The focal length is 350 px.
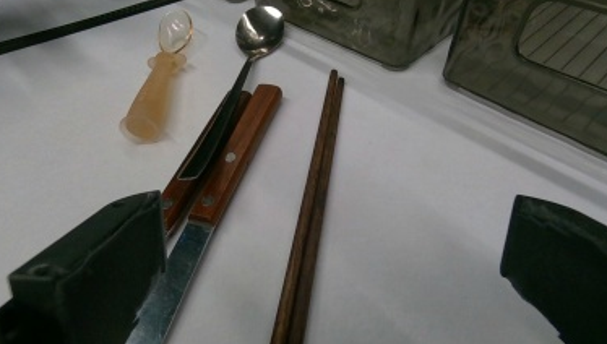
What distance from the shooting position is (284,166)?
18.3 cm

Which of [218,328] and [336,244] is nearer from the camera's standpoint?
[218,328]

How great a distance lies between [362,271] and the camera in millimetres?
143

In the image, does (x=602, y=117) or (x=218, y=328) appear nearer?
(x=218, y=328)

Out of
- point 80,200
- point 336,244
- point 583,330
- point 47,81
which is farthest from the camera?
point 47,81

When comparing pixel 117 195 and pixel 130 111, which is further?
pixel 130 111

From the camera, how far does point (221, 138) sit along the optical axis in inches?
7.17

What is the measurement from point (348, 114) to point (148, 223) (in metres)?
0.150

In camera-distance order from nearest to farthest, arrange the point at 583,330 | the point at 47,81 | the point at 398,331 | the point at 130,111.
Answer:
the point at 583,330, the point at 398,331, the point at 130,111, the point at 47,81

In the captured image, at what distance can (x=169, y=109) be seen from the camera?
0.715 feet

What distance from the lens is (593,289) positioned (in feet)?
0.211

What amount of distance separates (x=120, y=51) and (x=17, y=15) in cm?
15.4

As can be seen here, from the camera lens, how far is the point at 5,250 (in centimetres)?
16.0

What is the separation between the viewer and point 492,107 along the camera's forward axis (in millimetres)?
201

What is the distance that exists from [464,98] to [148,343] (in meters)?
0.201

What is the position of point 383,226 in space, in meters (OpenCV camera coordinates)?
(0.035, 0.024, 0.156)

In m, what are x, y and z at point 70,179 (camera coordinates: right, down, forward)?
(-0.126, 0.004, 0.187)

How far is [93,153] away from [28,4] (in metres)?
0.267

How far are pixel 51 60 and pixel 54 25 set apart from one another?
0.066m

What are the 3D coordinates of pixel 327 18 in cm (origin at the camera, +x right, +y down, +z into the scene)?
(1.6, -10.6, 24.5)

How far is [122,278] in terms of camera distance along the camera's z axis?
65mm

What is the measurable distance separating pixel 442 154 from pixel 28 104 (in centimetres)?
26.6

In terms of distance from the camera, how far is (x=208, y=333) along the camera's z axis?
0.130m
